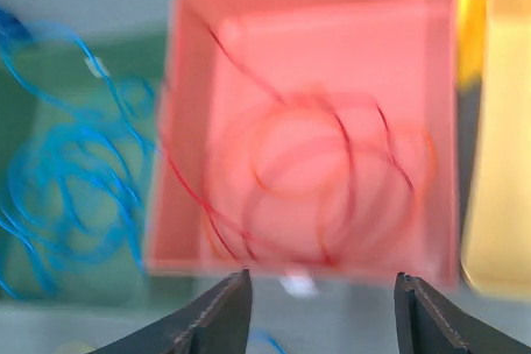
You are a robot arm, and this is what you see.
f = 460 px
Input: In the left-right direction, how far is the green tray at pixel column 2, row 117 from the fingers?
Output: That's 27.3 cm left.
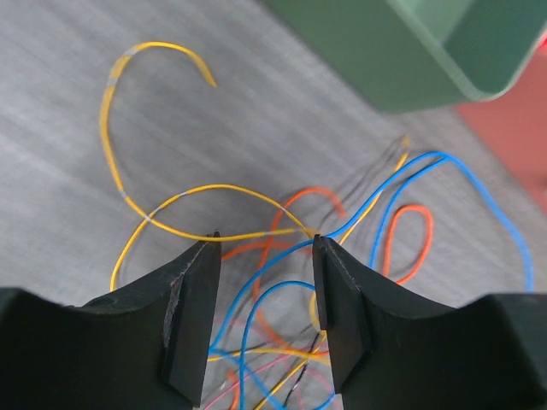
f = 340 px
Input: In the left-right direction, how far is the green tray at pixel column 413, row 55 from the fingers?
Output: That's 5.0 cm right.
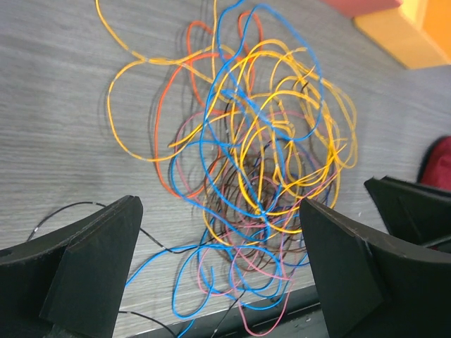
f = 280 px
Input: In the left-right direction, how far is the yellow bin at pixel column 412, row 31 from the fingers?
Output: That's 23.9 cm right.
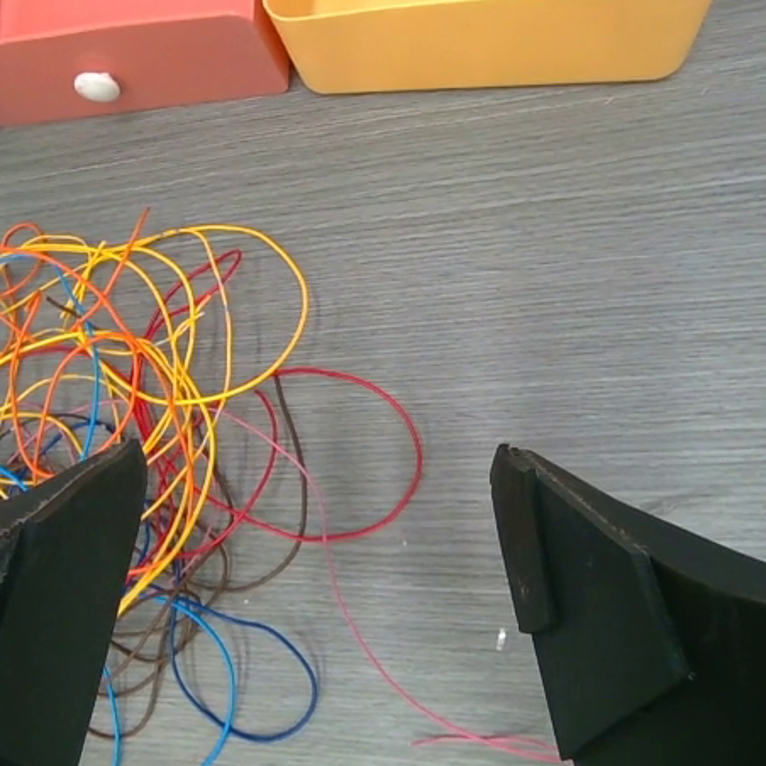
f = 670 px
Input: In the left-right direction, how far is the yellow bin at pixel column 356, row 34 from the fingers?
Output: That's 1.3 cm right.
